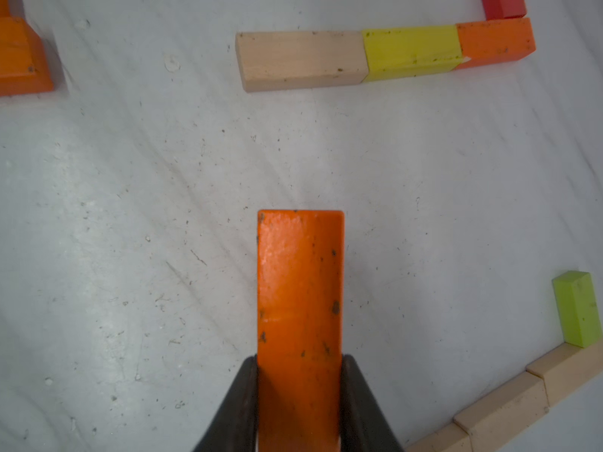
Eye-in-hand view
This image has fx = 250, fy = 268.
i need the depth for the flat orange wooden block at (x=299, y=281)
It's roughly 7.9cm from the lens.
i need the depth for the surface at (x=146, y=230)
It's roughly 14.9cm from the lens.
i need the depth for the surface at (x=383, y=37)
It's roughly 18.5cm from the lens.
